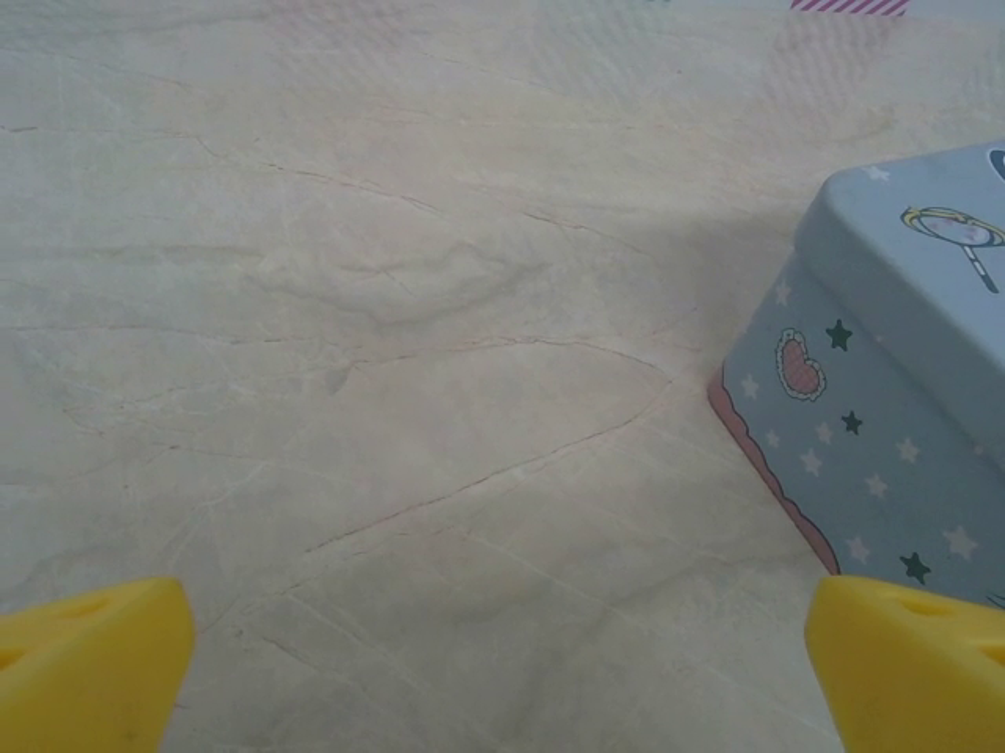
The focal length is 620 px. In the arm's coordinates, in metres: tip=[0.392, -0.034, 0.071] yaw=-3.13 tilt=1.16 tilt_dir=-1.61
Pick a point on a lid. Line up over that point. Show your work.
Lid: at (902, 236)
Where the gripper would land: (469, 698)
Gap right in the image ~ 0.082 m
Gap up in the image ~ 0.070 m
Image right, in the arm's axes = (cos(yaw), sin(yaw)) = (cos(-3.13), sin(-3.13)) = (-1.000, -0.012)
Image up, in the arm's axes = (-sin(yaw), cos(yaw)) = (0.012, -1.000)
Move = gap right * image right + gap up * image up = 0.082 * (-1.000, -0.012) + 0.070 * (0.012, -1.000) = (-0.081, -0.071) m
New position = tip + move = (0.392, -0.034) + (-0.081, -0.071) = (0.311, -0.105) m
Distance to move = sqrt((-0.081)**2 + (-0.071)**2) = 0.108 m
Lined up before the move (within 0.02 m)? 0.108 >= 0.02, so no
